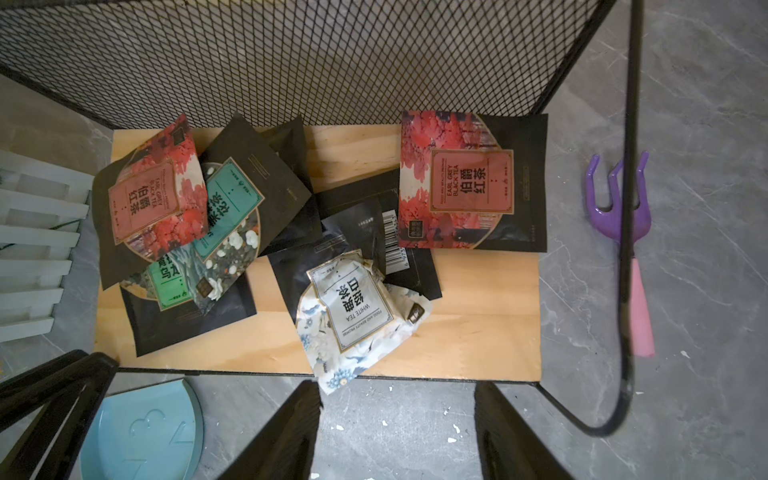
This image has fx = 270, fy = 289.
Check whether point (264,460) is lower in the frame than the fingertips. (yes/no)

Yes.

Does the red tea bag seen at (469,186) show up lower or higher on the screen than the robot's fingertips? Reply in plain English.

In the image, the red tea bag seen at (469,186) appears higher than the robot's fingertips.

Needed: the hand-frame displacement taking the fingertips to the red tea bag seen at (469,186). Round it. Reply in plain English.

To get to the red tea bag seen at (469,186): 2 inches right, 2 inches up and 4 inches forward.

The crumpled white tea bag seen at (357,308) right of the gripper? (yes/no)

no

